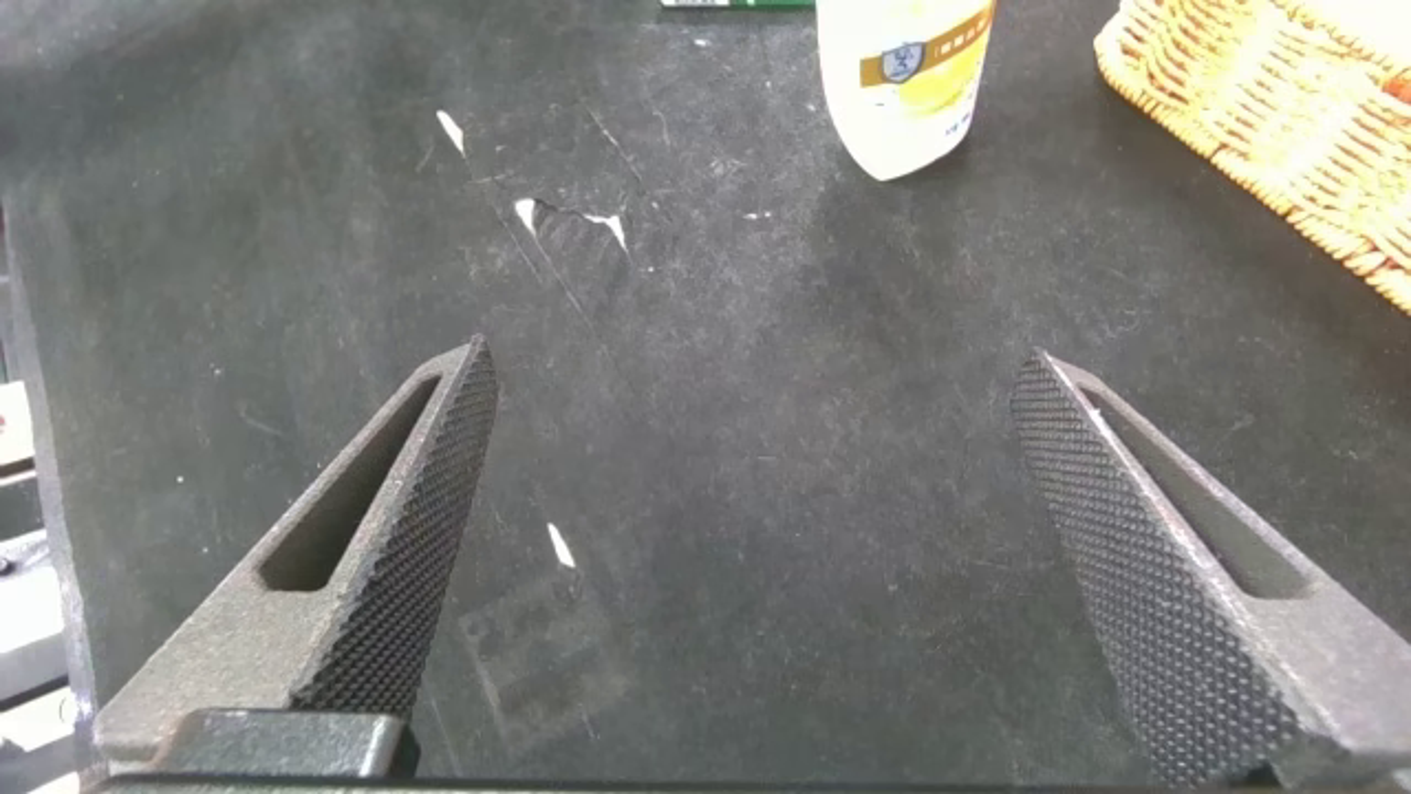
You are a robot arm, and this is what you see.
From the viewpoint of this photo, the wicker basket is 8.4 inches away.
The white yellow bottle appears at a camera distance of 9.2 inches.
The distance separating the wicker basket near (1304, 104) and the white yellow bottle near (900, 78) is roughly 4.7 inches.
